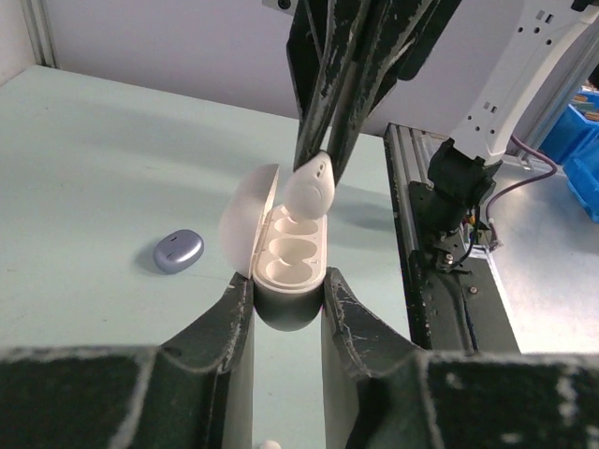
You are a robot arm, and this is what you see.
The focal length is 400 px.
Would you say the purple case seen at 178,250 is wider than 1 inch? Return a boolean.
true

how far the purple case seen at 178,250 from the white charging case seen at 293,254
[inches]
14.8

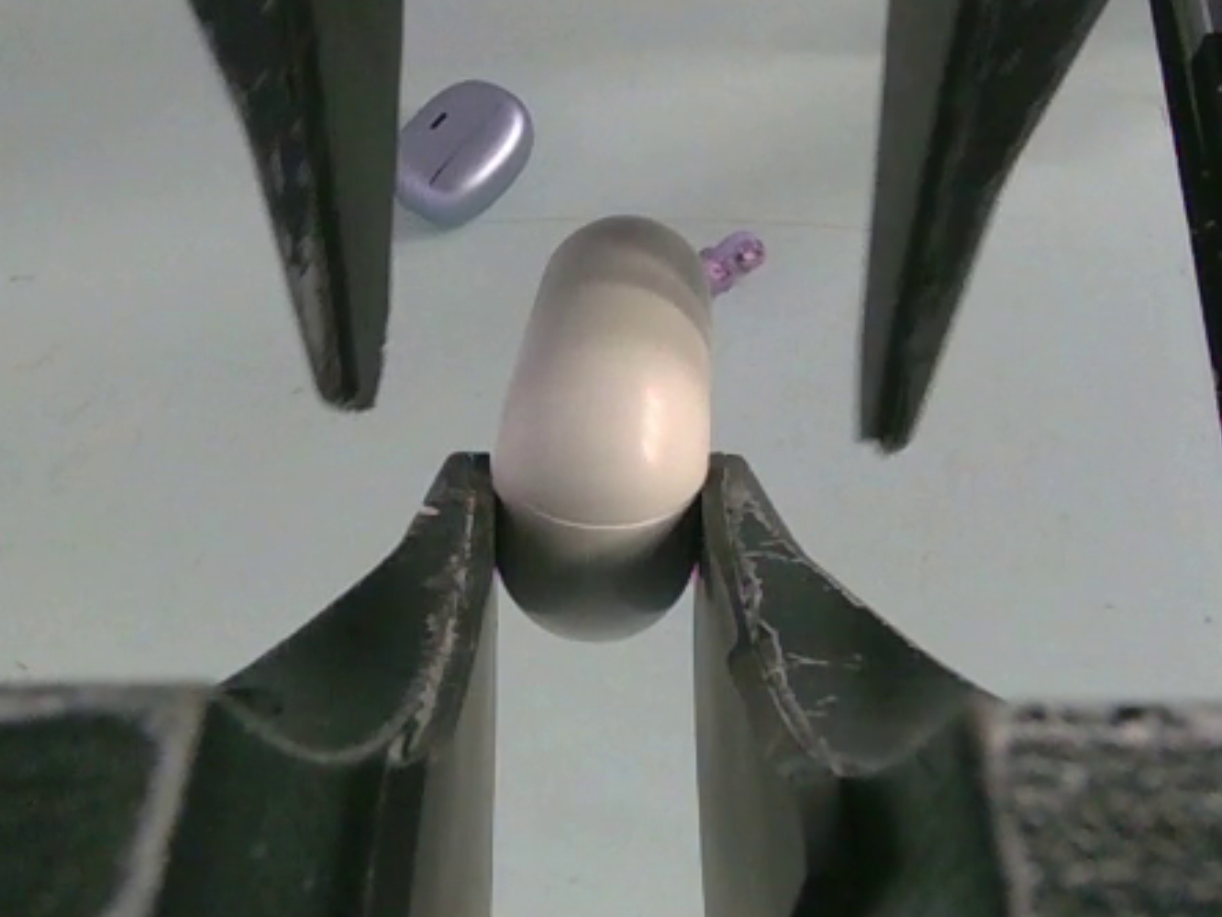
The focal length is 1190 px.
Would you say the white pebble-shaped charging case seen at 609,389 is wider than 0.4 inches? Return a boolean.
true

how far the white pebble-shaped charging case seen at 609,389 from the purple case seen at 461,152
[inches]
13.9

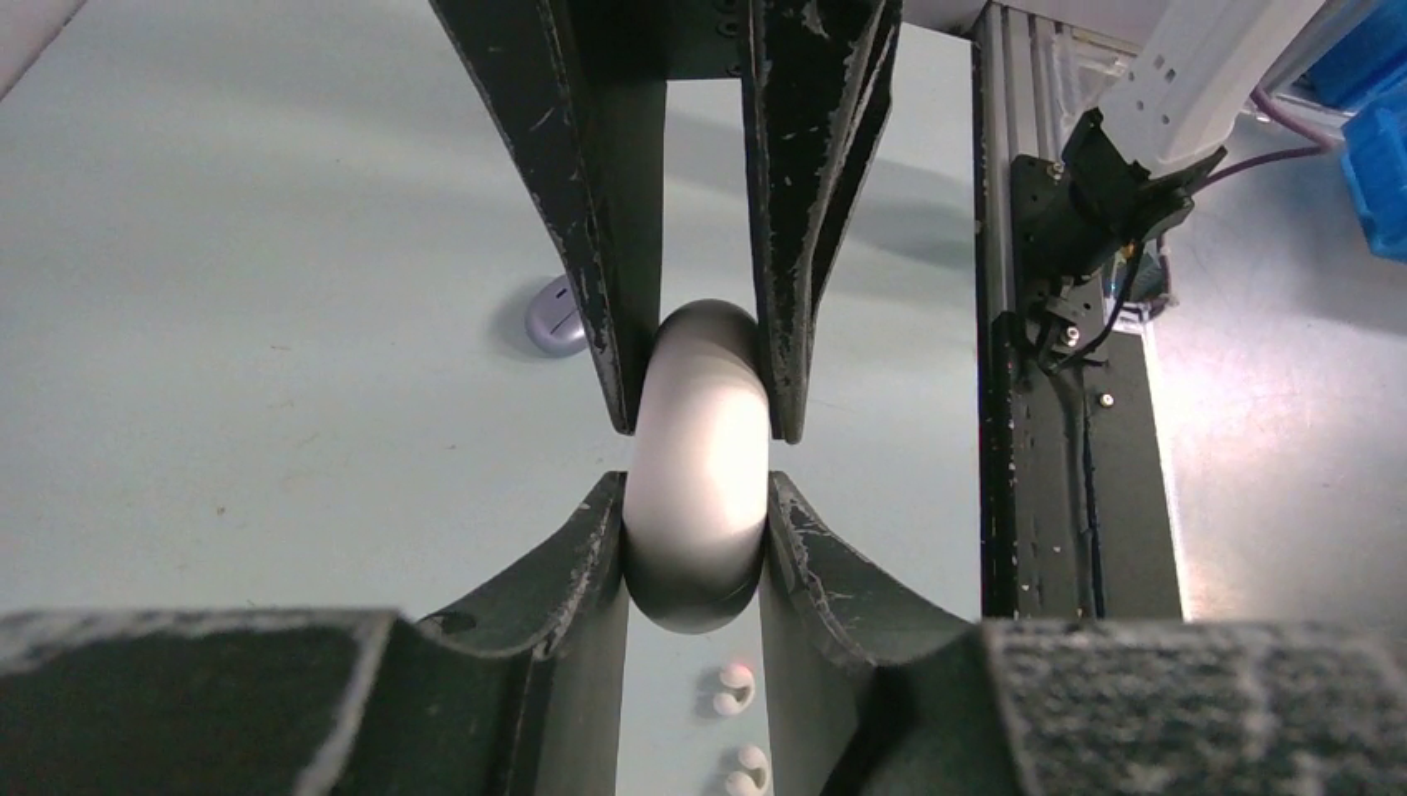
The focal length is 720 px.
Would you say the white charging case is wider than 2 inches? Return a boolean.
false

